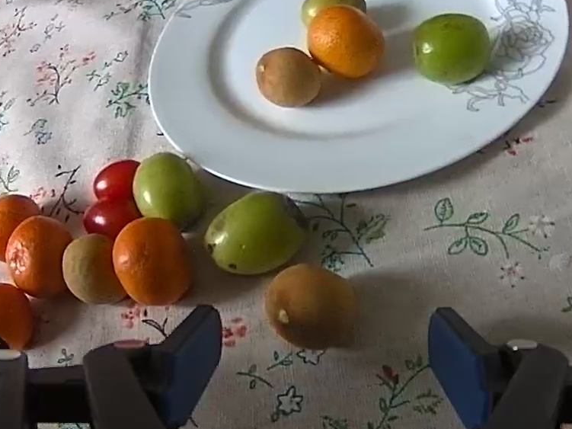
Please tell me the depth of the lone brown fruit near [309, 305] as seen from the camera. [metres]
0.167 metres
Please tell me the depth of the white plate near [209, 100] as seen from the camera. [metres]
0.256 metres
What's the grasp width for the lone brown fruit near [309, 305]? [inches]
1.1 inches
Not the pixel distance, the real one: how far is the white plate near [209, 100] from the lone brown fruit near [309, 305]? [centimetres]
12.6 centimetres
